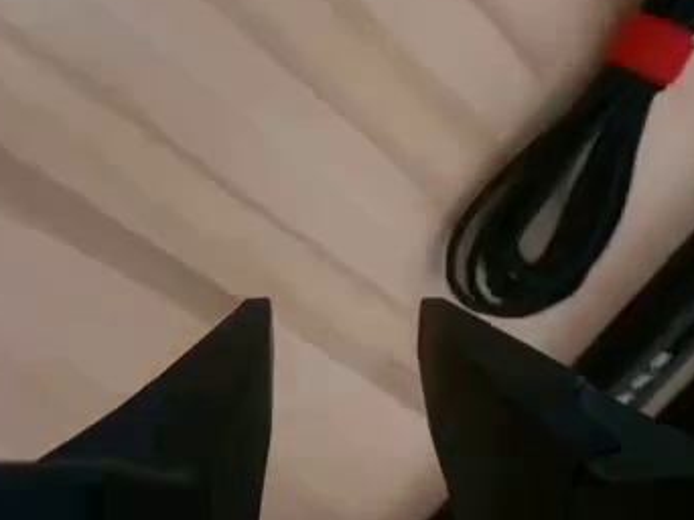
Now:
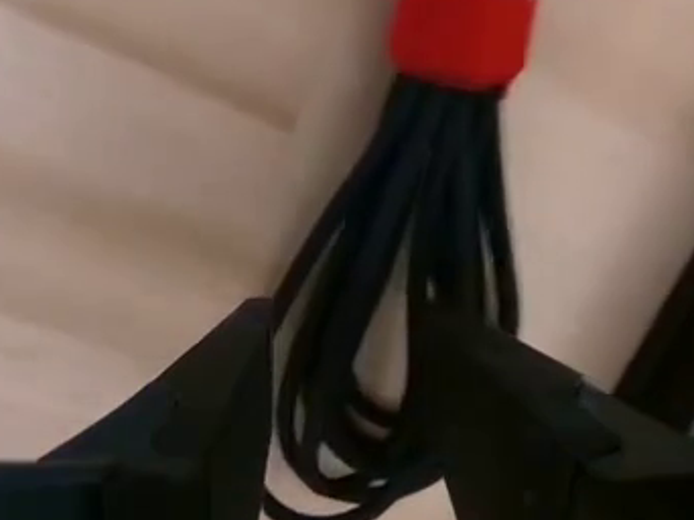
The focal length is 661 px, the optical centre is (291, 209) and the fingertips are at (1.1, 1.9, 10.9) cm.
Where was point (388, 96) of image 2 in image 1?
[593, 81]
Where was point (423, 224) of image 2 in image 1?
[600, 147]
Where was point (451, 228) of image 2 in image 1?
[614, 154]
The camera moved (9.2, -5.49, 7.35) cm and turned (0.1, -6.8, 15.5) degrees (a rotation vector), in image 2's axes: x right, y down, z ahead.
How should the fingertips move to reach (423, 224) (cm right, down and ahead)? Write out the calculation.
In image 1: (600, 147)
Lens distortion: small
Corrected for the turn = (600, 147) rotated by (-0.1, 6.8, -15.5) degrees = (670, 48)
Parallax in x = 670 - 423 = 247 px
Pixels from centre = 670 - 291 = 379 px
Depth = (focal length · move right - pixels from centre · move ahead) / parallax = (661 · 9.2 - 379 · 7.35) / 247 = (6081.2 - 2785.65) / 247 = 3295.55 / 247 = 13.3 cm
Right of the camera = (x - centre x) · depth / focal length = (423 - 291) · 13.3 / 661 = 2.7 cm
Down from the camera = (y - centre y) · depth / focal length = (224 - 209) · 13.3 / 661 = 0.3 cm
Offset = (right, down, depth) - fingertips = (2.7, 0.3, 13.3) - (1.1, 1.9, 10.9) = (1.6, -1.6, 2.4) cm
Is that point where the fingertips would close? no
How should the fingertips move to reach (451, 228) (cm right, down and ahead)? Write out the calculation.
In image 1: (614, 154)
Lens distortion: small
Corrected for the turn = (614, 154) rotated by (-0.1, 6.8, -15.5) degrees = (688, 51)
Parallax in x = 688 - 451 = 237 px
Pixels from centre = 688 - 291 = 397 px
Depth = (focal length · move right - pixels from centre · move ahead) / parallax = (661 · 9.2 - 397 · 7.35) / 237 = (6081.2 - 2917.95) / 237 = 3163.25 / 237 = 13.3 cm
Right of the camera = (x - centre x) · depth / focal length = (451 - 291) · 13.3 / 661 = 3.2 cm
Down from the camera = (y - centre y) · depth / focal length = (228 - 209) · 13.3 / 661 = 0.4 cm
Offset = (right, down, depth) - fingertips = (3.2, 0.4, 13.3) - (1.1, 1.9, 10.9) = (2.1, -1.5, 2.4) cm
Is that point where the fingertips would close? no
